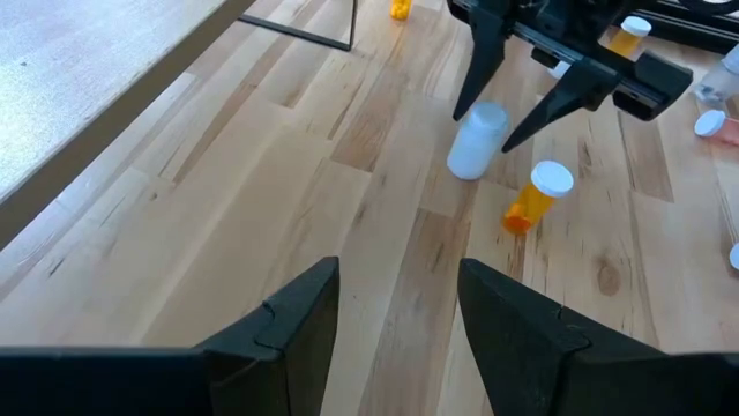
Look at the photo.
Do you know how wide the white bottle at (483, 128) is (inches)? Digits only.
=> 1.3
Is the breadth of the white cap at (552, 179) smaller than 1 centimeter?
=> No
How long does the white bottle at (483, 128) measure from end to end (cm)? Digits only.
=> 6.4
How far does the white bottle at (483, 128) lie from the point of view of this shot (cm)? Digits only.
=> 27.8
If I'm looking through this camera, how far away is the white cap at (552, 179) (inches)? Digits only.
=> 9.8
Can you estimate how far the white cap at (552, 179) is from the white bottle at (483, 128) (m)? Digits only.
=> 0.062
